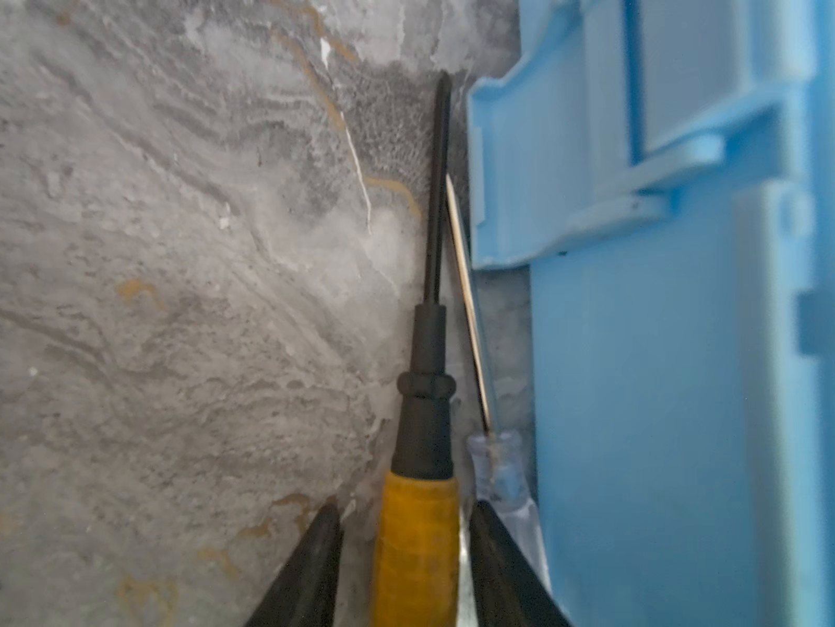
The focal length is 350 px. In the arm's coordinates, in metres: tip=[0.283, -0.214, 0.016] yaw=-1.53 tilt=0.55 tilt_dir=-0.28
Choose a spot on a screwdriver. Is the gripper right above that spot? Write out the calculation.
Screwdriver: at (416, 558)
Spot straight below the gripper: (400, 527)
Error right in the picture ≈ 0.002 m
Error up in the picture ≈ -0.002 m
Picture right, in the arm's axes = (cos(yaw), sin(yaw)) = (cos(-1.53), sin(-1.53)) = (0.041, -0.999)
Picture up, in the arm's axes = (-sin(yaw), cos(yaw)) = (0.999, 0.041)
Move = error right × picture right + error up × picture up = 0.002 × (0.041, -0.999) + (-0.002) × (0.999, 0.041) = (-0.002, -0.002) m
Target = tip + move = (0.283, -0.214) + (-0.002, -0.002) = (0.281, -0.216) m
Length of the move = √((-0.002)² + (-0.002)²) = 0.003 m
Lined up (within 0.02 m)? 0.003 < 0.02, so yes
